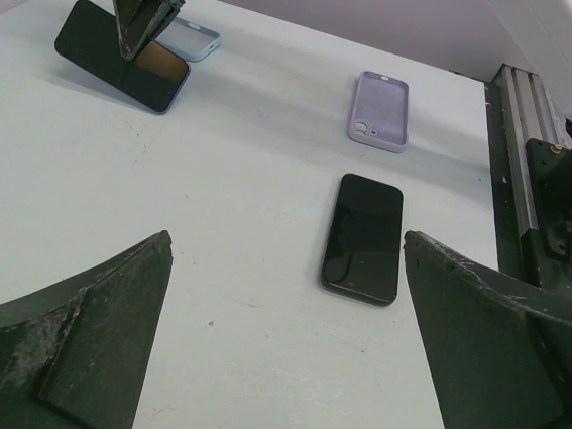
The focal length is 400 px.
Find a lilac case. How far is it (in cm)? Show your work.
Location: (379, 115)
Endpoints: (354, 105), (407, 117)
Span in pixels = √((407 − 354)² + (117 − 105)²) = 54 px
True span ≈ 7.4 cm
Depth = focal length × true span / span in pixels = 400 × 7.4 / 54 = 54.8 cm
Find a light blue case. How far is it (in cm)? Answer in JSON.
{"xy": [191, 40], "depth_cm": 58.0}
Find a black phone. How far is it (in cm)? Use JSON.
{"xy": [363, 244], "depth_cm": 38.4}
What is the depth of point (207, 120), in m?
0.474
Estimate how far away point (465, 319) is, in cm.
9.6
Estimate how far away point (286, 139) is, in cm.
47.5
